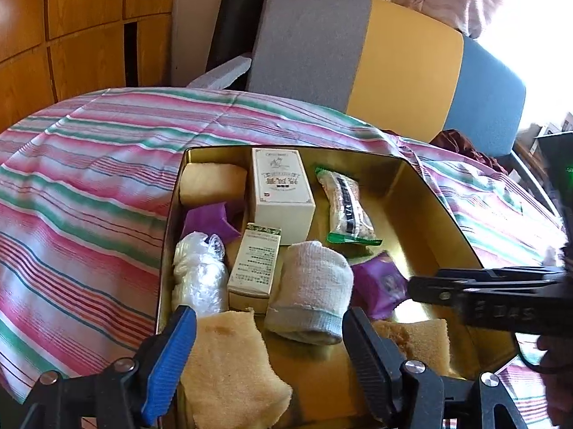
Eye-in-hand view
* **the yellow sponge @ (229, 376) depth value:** 13.4 centimetres.
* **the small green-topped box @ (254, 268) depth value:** 20.2 centimetres.
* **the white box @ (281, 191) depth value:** 24.1 centimetres.
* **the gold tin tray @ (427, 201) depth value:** 28.7 centimetres.
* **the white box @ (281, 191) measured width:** 5.1 centimetres.
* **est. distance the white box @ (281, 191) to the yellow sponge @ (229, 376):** 16.0 centimetres.
